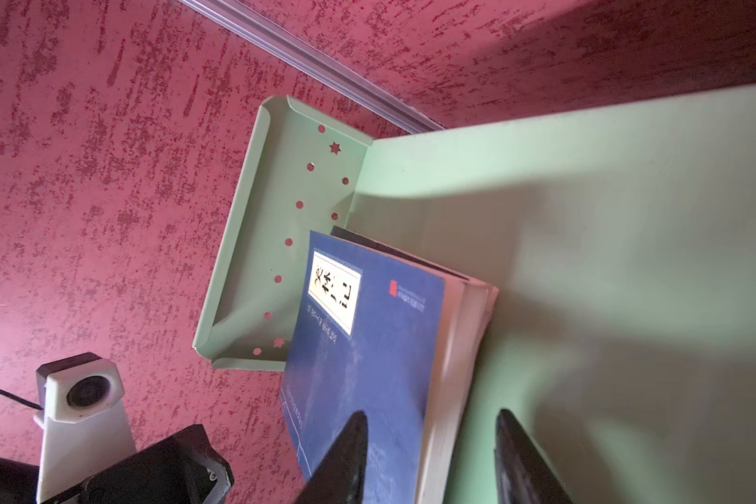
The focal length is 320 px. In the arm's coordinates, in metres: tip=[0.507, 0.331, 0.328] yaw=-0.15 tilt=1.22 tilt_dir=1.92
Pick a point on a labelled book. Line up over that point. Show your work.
Labelled book: pixel (392, 316)
Going straight down, the gripper lands at: (442, 431)
Offset right in the image ≈ -0.020 m
Offset up in the image ≈ 0.038 m
Image right, in the arm's axes = (cos(yaw), sin(yaw)) = (cos(-0.15), sin(-0.15)) = (0.989, -0.149)
Image up, in the arm's axes = (-sin(yaw), cos(yaw)) = (0.149, 0.989)
Move = offset right × image right + offset up × image up = -0.020 × (0.989, -0.149) + 0.038 × (0.149, 0.989) = (-0.014, 0.041) m
Goal = tip + move = (0.507, 0.331) + (-0.014, 0.041) = (0.493, 0.372) m
Length of the move = √((-0.014)² + 0.041²) = 0.043 m
Lined up already (within 0.02 m)? 0.043 ≥ 0.02, so no
